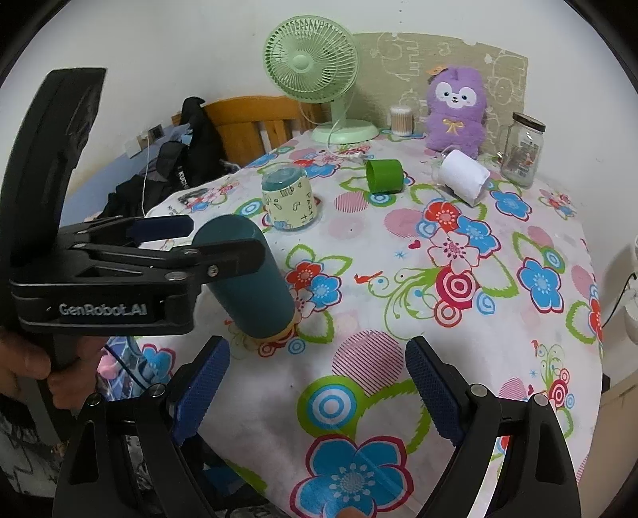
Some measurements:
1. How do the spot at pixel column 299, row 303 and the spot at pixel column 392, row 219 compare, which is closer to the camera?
the spot at pixel column 299, row 303
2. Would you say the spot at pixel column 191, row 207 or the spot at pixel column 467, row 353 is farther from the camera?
the spot at pixel column 191, row 207
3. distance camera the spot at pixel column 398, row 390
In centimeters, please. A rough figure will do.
18 centimetres
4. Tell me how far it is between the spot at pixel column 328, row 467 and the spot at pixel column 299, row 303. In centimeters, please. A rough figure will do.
16 centimetres
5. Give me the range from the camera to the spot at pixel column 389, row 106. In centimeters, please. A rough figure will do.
53 centimetres
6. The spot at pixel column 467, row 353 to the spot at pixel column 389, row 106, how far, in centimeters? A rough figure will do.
63 centimetres
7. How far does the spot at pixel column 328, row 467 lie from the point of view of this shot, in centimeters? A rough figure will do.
14 centimetres
